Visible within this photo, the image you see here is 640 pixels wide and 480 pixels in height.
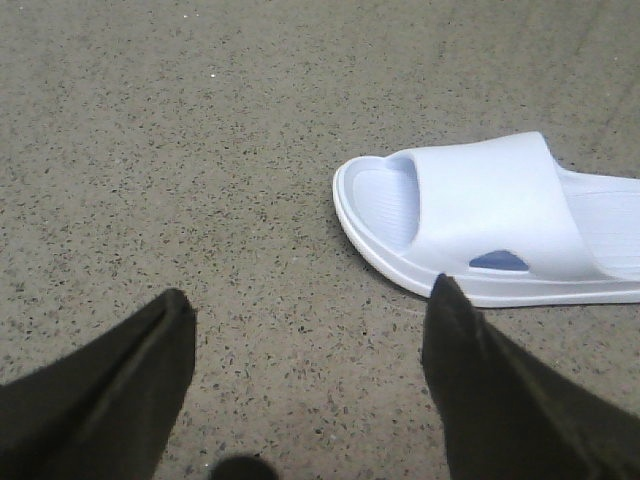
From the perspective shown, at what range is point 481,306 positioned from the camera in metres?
0.273

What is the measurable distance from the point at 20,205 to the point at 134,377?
270 millimetres

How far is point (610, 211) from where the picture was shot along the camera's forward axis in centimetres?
30.1

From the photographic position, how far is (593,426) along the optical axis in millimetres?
68

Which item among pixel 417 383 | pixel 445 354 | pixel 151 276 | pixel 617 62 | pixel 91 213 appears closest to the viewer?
pixel 445 354

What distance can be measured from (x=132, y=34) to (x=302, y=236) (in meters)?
0.276

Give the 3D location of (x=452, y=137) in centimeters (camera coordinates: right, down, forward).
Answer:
(10.2, -6.2, 37.9)

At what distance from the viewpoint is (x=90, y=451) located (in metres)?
0.070

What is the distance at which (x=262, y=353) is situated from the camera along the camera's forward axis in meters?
0.249

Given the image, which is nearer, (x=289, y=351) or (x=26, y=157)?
(x=289, y=351)

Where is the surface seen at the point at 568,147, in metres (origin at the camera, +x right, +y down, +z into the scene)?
(0.191, -0.054, 0.381)

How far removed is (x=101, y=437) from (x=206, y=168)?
27.5 centimetres

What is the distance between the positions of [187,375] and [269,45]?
0.393m

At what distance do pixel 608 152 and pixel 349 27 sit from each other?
258 mm

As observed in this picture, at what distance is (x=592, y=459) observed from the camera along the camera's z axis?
6.2cm

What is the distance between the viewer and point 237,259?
0.940ft

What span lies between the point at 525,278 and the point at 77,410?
0.795 ft

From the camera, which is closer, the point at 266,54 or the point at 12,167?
the point at 12,167

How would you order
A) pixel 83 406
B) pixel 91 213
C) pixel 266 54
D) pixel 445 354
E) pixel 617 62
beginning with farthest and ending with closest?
pixel 617 62 > pixel 266 54 > pixel 91 213 > pixel 445 354 > pixel 83 406

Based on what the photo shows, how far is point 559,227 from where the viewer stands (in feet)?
0.829

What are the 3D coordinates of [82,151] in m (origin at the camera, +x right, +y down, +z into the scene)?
(-0.163, -0.045, 0.337)

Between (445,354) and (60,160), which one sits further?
(60,160)

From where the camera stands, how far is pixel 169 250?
0.287 meters
